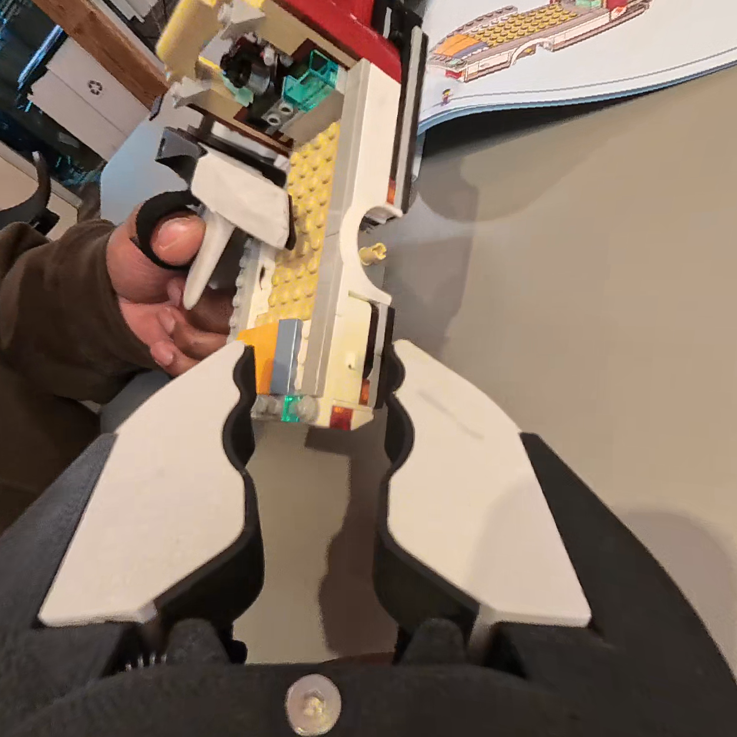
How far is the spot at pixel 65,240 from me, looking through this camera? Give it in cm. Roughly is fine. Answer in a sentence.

The estimated depth of the spot at pixel 65,240 from the camera is 30 centimeters.

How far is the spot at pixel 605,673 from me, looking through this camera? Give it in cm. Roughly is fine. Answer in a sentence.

The estimated depth of the spot at pixel 605,673 from the camera is 6 centimeters.

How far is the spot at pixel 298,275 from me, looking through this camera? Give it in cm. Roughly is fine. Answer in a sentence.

The estimated depth of the spot at pixel 298,275 from the camera is 16 centimeters.

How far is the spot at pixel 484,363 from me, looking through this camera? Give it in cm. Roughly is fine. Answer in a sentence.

The estimated depth of the spot at pixel 484,363 from the camera is 21 centimeters.

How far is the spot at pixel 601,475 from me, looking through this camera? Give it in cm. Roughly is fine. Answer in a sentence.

The estimated depth of the spot at pixel 601,475 from the camera is 17 centimeters.

